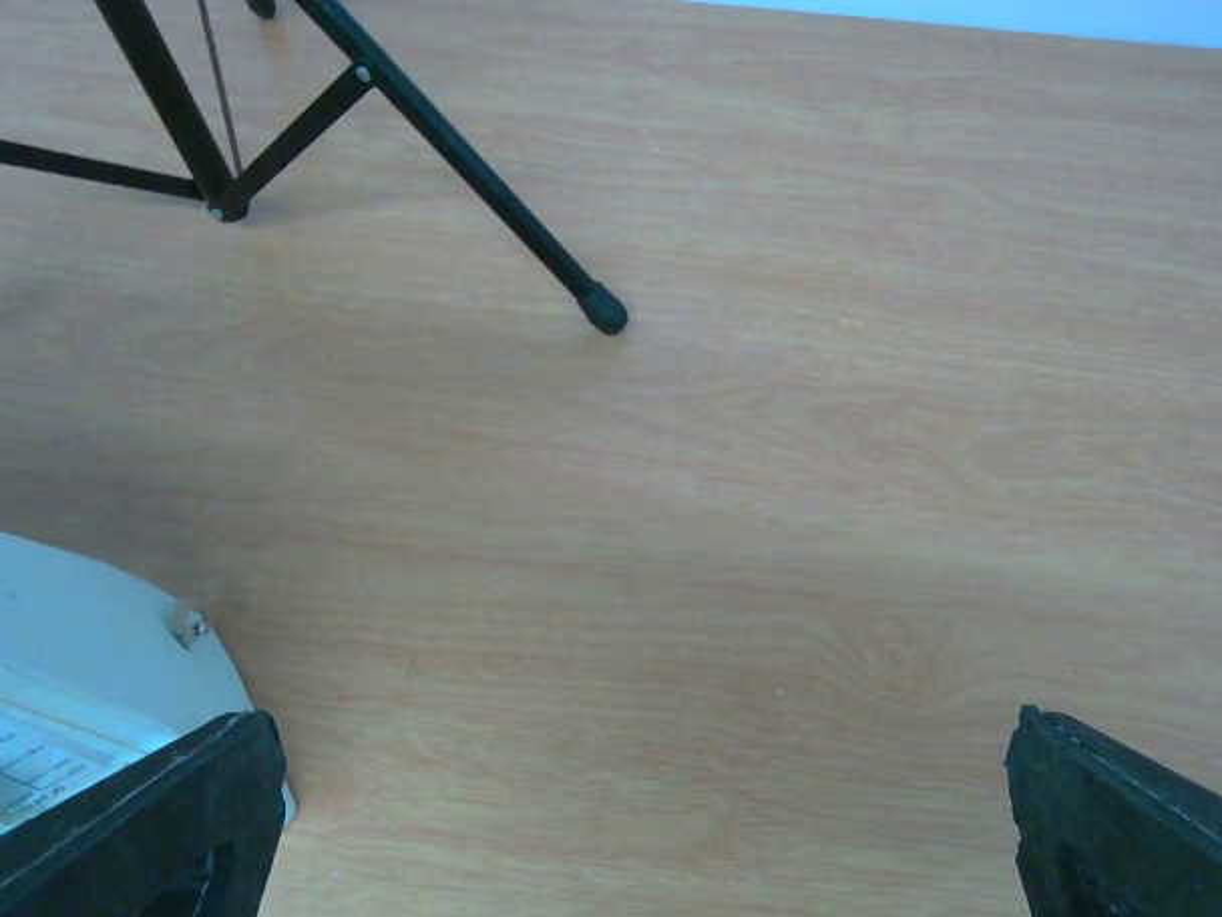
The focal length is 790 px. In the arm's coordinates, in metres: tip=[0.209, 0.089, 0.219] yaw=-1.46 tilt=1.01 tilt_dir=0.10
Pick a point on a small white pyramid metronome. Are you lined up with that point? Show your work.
Small white pyramid metronome: at (113, 668)
Spot straight below the gripper: (636, 893)
Error right in the picture ≈ -0.154 m
Error up in the picture ≈ 0.051 m
Picture right, in the arm's axes = (cos(yaw), sin(yaw)) = (cos(-1.46), sin(-1.46)) = (0.111, -0.994)
Picture up, in the arm's axes = (-sin(yaw), cos(yaw)) = (0.994, 0.111)
Move = error right × picture right + error up × picture up = -0.154 × (0.111, -0.994) + 0.051 × (0.994, 0.111) = (0.034, 0.159) m
New position = tip + move = (0.209, 0.089) + (0.034, 0.159) = (0.243, 0.248) m
Distance to move = √(0.034² + 0.159²) = 0.163 m
Lined up (within 0.02 m)? 0.163 ≥ 0.02, so no
